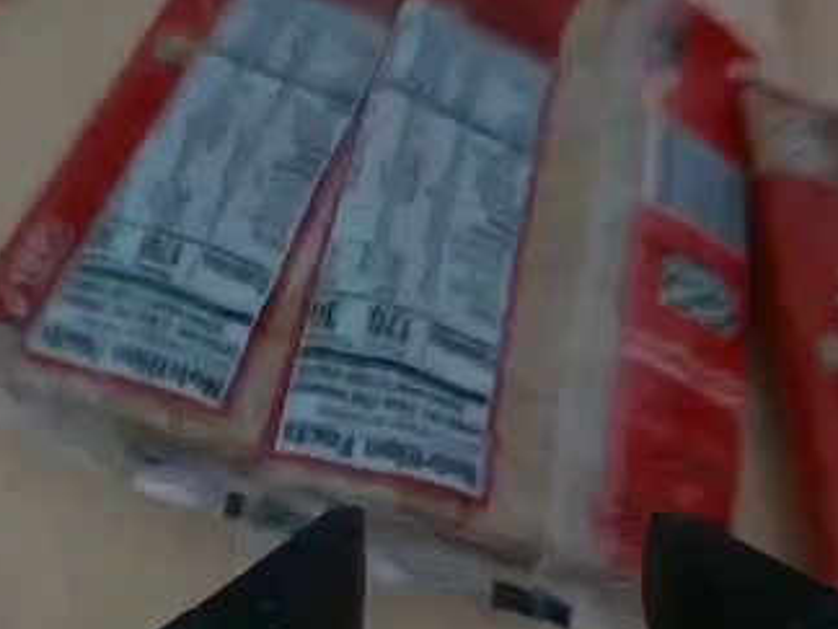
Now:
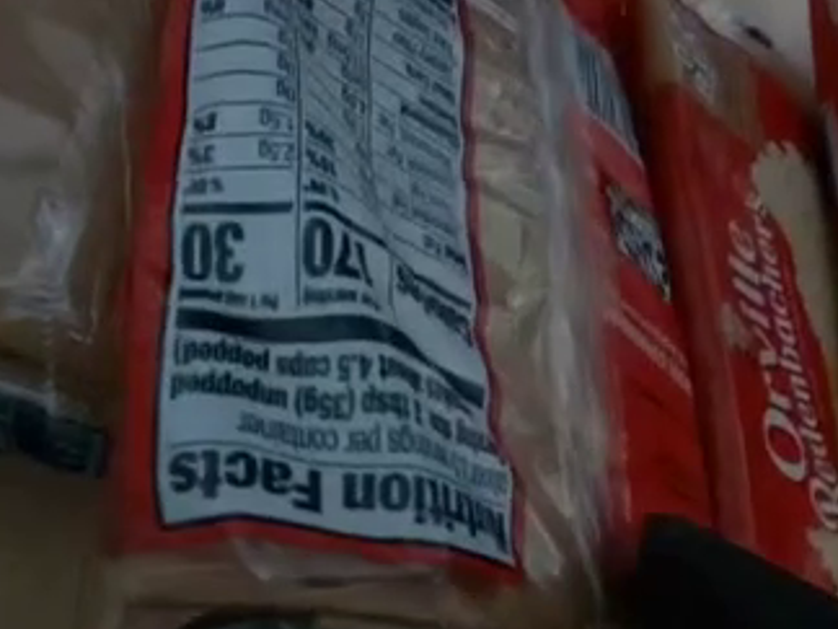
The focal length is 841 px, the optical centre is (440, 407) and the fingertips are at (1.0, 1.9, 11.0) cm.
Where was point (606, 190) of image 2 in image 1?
[661, 259]
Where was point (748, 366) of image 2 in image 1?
out of view
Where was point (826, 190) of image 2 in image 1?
out of view
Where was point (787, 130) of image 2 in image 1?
out of view
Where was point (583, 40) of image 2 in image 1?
[685, 157]
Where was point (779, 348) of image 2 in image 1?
out of view
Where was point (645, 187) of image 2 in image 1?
[740, 252]
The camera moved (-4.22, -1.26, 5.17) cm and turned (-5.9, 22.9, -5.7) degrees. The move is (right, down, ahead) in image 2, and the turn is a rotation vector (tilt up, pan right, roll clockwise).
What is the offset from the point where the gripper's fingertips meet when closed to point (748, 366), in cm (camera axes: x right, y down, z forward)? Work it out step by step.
Same point in image 1: out of view, so can't triangulate
Depth by eye ≈ 15.8 cm
Right of the camera = (x − centre x) × depth / focal length = (748 − 440) × 15.8 / 841 = 5.8 cm
Down from the camera = (y − centre y) × depth / focal length = (366 − 407) × 15.8 / 841 = -0.8 cm
From the fingertips = (right, down, depth) − fingertips = (5.8, -0.8, 15.8) − (1.0, 1.9, 11.0) = (4.8, -2.7, 4.8) cm
Would the fingertips close on that exact spot? no
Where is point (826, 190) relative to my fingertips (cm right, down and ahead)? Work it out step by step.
Same point in image 1: out of view, so can't triangulate
Depth by eye ≈ 20.7 cm
Right of the camera = (x − centre x) × depth / focal length = (826 − 440) × 20.7 / 841 = 9.5 cm
Down from the camera = (y − centre y) × depth / focal length = (190 − 407) × 20.7 / 841 = -5.3 cm
From the fingertips = (right, down, depth) − fingertips = (9.5, -5.3, 20.7) − (1.0, 1.9, 11.0) = (8.5, -7.2, 9.7) cm
Would the fingertips close on that exact spot? no
